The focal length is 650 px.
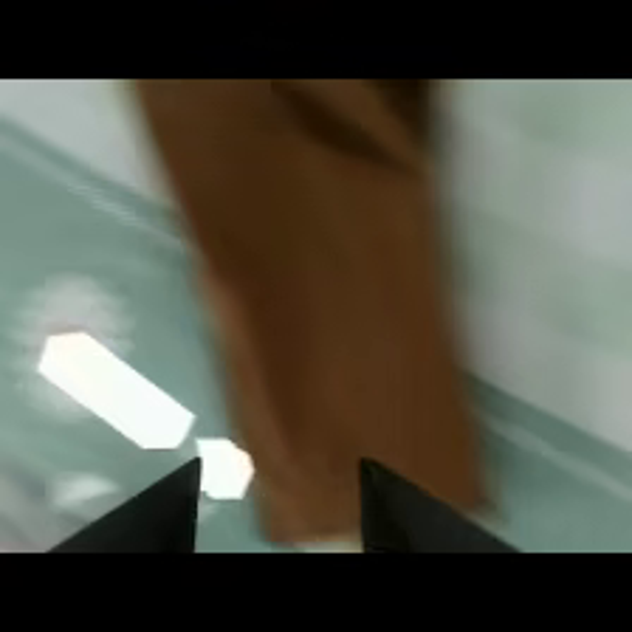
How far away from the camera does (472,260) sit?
333 mm

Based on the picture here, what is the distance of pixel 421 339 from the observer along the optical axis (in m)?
0.347

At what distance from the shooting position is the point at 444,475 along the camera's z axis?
0.352m

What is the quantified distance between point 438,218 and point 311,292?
8.1 centimetres

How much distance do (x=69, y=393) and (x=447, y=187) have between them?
32.9 cm

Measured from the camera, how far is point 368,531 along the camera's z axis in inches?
7.20

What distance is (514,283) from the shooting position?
0.325 metres

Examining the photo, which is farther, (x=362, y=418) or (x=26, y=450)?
(x=26, y=450)

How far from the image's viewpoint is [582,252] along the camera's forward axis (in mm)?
305

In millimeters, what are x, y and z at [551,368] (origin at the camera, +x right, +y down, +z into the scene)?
(139, 9, 326)

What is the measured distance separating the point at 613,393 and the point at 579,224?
8.3 cm

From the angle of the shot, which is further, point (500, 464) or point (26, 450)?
point (26, 450)

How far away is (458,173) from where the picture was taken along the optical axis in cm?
32.8

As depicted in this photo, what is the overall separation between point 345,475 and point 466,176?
7.16 inches

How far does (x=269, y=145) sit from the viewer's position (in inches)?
14.59

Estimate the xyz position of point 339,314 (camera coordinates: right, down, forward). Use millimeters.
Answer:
(37, -21, 367)

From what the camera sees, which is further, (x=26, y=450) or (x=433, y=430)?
(x=26, y=450)

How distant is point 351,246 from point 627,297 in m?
0.138

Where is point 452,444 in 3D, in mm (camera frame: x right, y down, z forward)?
(96, 50, 347)

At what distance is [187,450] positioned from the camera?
47.1 cm

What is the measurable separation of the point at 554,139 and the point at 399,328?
11.7cm
